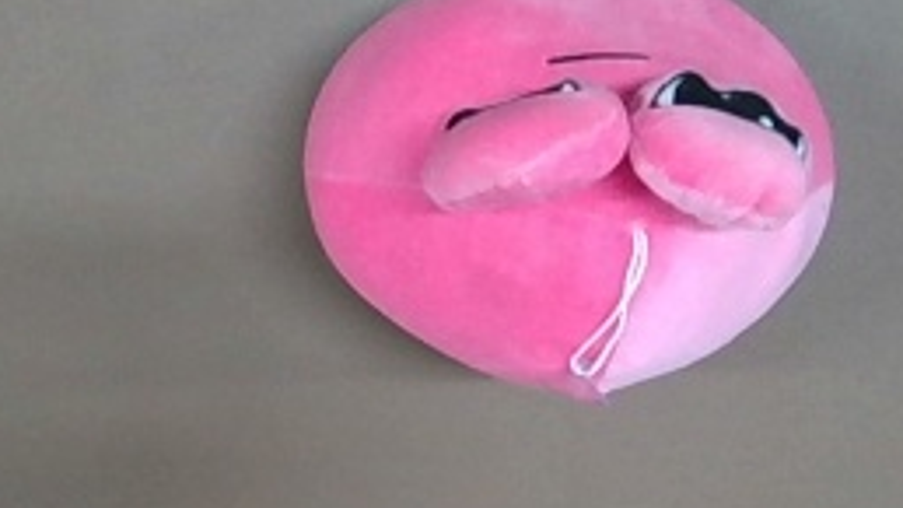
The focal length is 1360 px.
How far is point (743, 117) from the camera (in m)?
0.400
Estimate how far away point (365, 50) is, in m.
0.486
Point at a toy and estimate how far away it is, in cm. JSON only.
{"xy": [565, 155], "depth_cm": 38.2}
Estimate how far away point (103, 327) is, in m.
0.579
